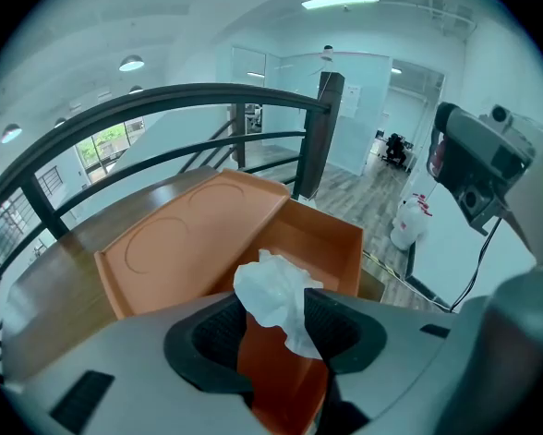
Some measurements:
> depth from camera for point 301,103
0.69 meters
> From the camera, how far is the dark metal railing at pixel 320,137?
1.10 meters
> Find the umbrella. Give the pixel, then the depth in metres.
not visible
